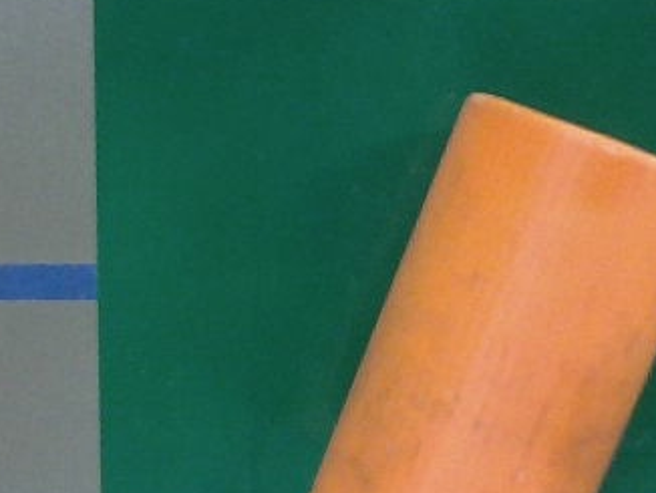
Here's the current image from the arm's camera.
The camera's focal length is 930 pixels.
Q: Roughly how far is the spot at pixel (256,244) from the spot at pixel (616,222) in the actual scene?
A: 71 mm.
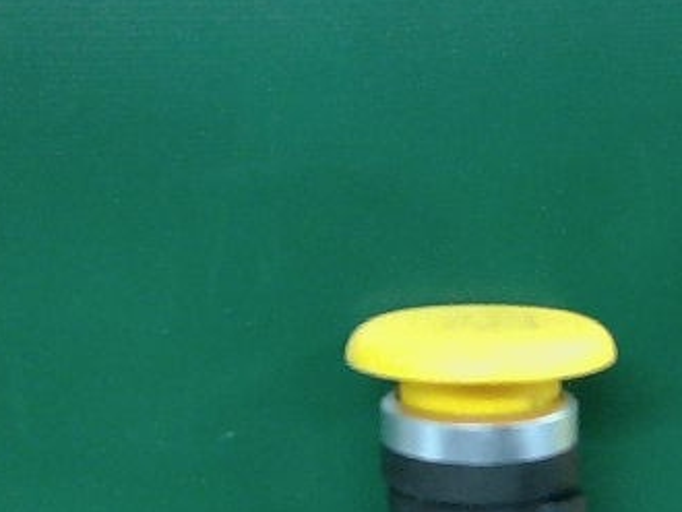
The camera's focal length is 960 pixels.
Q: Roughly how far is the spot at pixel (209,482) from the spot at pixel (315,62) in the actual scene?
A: 71 mm.
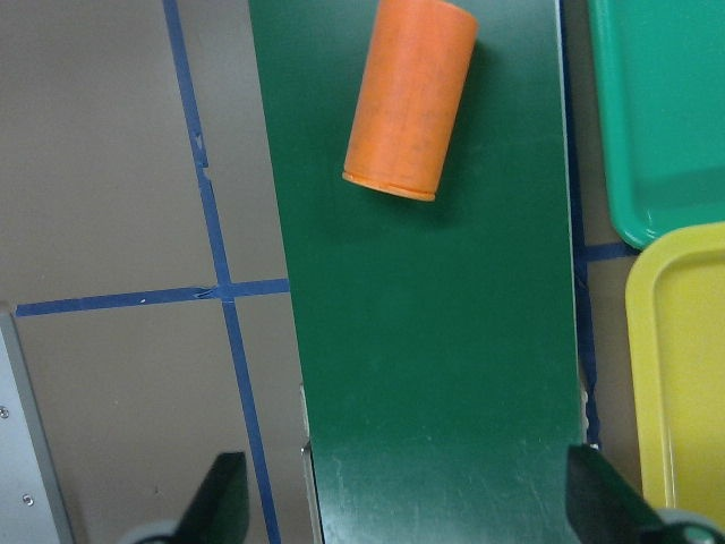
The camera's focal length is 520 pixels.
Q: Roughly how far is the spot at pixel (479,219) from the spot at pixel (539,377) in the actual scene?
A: 89 mm.
